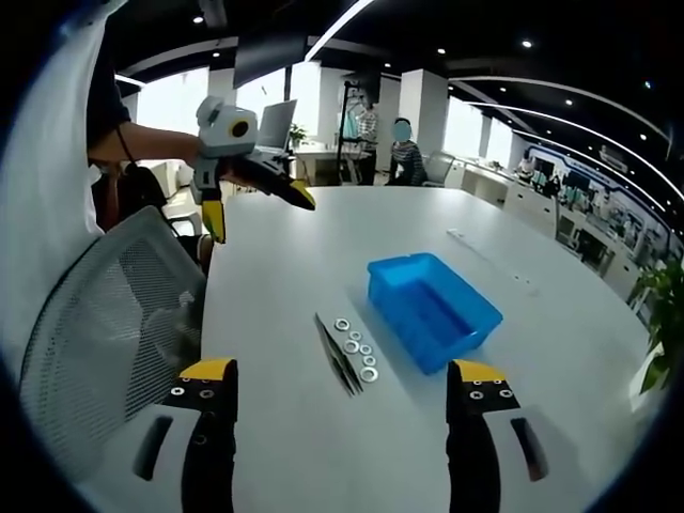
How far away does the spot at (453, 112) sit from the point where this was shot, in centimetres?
371.3 centimetres
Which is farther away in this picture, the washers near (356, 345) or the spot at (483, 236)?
The spot at (483, 236)
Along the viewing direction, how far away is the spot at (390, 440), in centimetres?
15.7 centimetres
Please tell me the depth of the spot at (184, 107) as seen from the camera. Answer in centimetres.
248.0 centimetres
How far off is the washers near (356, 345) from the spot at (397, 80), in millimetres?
5223 millimetres
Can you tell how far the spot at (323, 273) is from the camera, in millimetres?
378 millimetres
